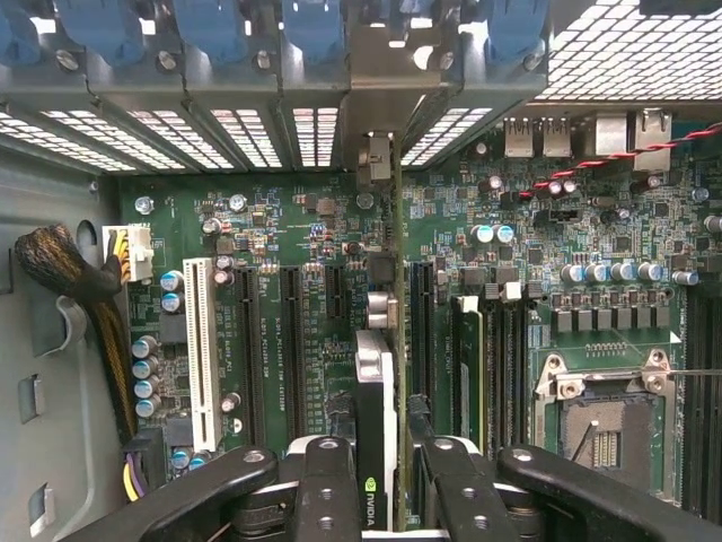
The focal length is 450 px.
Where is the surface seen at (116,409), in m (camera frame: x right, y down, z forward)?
(-0.109, 0.060, 0.198)

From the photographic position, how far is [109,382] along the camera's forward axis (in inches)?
7.66

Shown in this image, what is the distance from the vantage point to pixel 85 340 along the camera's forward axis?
0.587 ft

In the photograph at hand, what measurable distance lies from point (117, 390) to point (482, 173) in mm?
194

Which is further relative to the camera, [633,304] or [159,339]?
[633,304]

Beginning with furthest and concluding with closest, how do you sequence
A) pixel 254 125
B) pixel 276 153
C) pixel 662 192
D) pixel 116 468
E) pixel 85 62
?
1. pixel 662 192
2. pixel 116 468
3. pixel 276 153
4. pixel 254 125
5. pixel 85 62

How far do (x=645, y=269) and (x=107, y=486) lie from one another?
0.27m

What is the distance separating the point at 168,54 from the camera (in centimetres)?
9.3

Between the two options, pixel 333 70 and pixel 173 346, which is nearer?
pixel 333 70

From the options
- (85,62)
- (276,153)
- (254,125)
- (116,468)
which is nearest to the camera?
(85,62)

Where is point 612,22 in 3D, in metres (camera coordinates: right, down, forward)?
(0.065, -0.065, 0.112)

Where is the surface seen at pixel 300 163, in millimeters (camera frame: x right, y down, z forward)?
(-24, -47, 184)

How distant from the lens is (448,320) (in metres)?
0.21

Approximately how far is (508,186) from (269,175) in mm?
113

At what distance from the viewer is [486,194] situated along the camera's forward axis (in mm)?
214

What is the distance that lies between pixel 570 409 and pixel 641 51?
16.4 cm

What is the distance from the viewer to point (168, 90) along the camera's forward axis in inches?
3.79

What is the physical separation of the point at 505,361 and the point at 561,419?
43mm

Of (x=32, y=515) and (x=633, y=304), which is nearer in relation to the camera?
(x=32, y=515)

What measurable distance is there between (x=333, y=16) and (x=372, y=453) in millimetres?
114

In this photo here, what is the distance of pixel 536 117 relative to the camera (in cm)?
19.4

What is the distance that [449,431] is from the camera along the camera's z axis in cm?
21.9

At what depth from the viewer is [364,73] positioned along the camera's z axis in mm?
99
